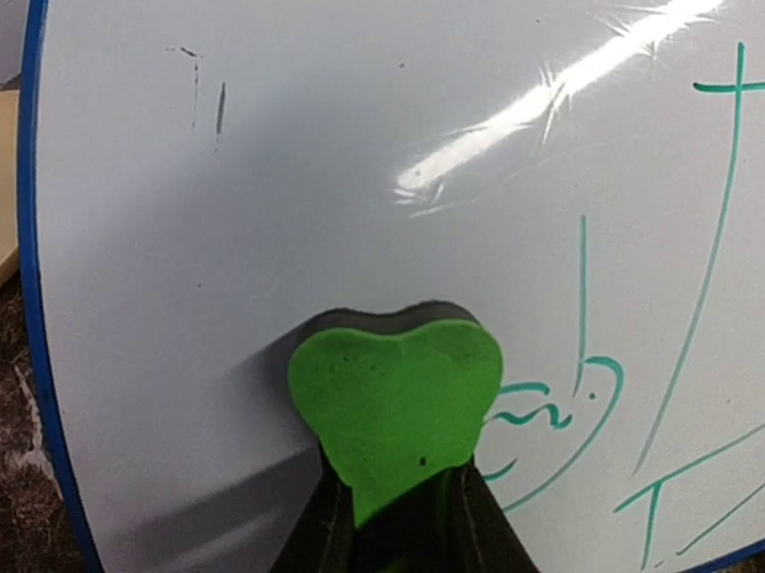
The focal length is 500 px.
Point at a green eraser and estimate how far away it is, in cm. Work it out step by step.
Position in the image: (394, 391)
Endpoints: (316, 433), (495, 341)
Size in the image = √((495 - 316)² + (433 - 341)²) = 201 px
Actual size ≈ 3.7 cm
Distance = focal length × actual size / size in the image = 500 × 3.7 / 201 = 9.2 cm
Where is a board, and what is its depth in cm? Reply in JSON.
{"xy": [319, 91], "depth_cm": 10.3}
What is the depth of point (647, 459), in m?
0.111
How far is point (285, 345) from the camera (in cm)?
10.4
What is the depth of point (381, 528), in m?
0.084
